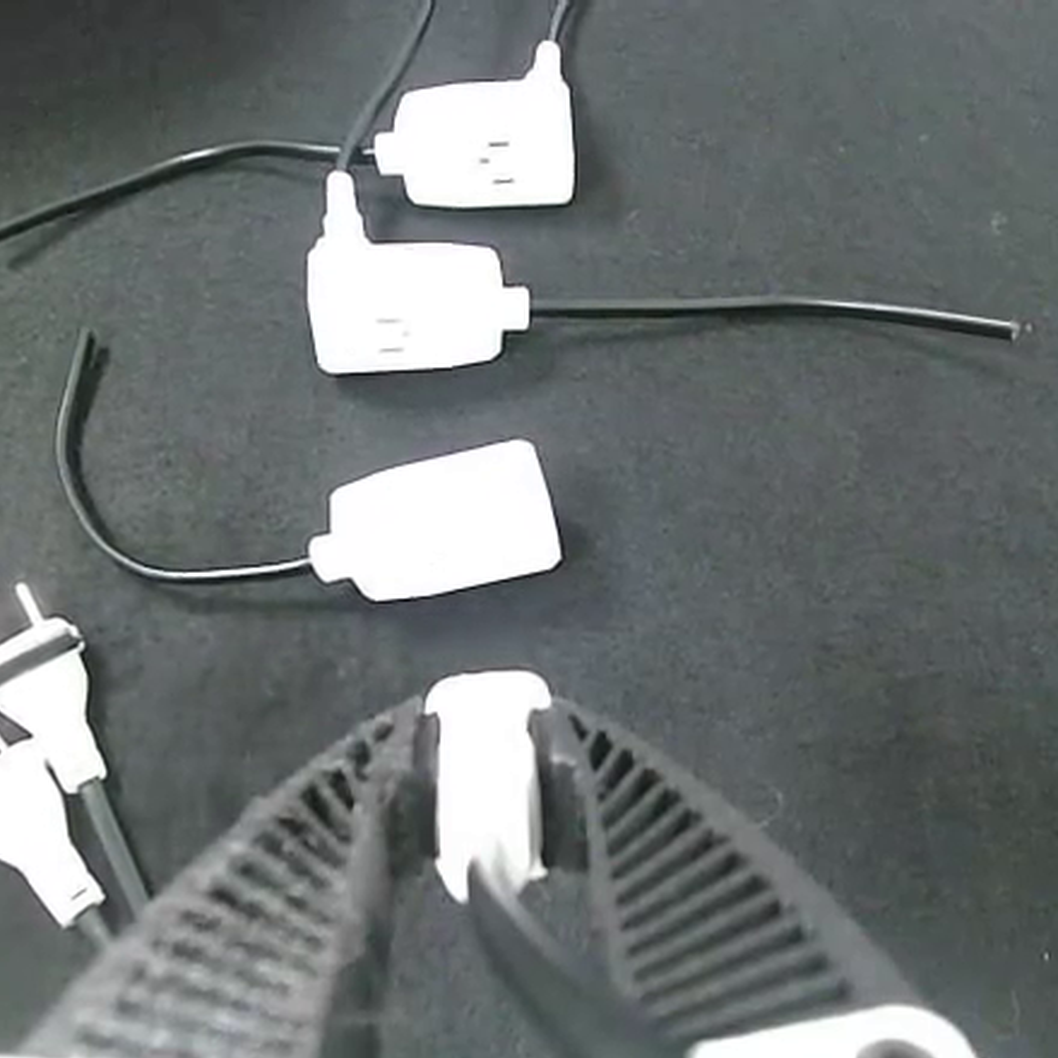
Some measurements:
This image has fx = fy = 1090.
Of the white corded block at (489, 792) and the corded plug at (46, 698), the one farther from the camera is the corded plug.
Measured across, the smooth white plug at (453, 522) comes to three centimetres.
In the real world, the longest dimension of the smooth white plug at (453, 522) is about six centimetres.
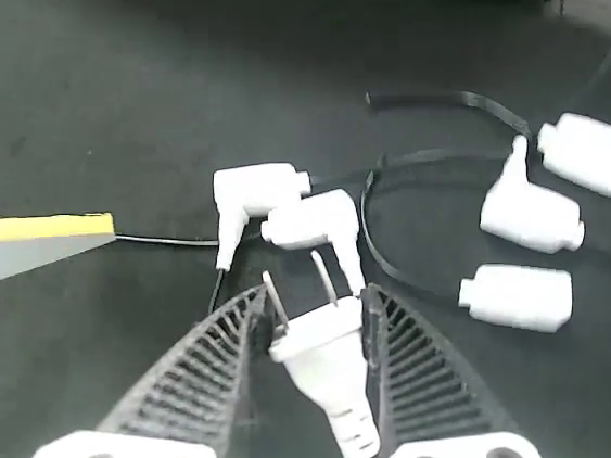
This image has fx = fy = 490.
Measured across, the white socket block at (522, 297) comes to three centimetres.
